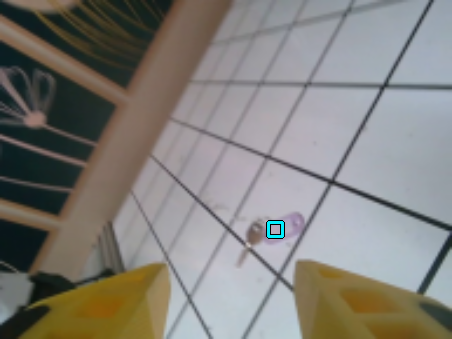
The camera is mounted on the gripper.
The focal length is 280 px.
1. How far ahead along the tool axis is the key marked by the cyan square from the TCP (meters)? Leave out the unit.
0.161
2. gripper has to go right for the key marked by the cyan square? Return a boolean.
True
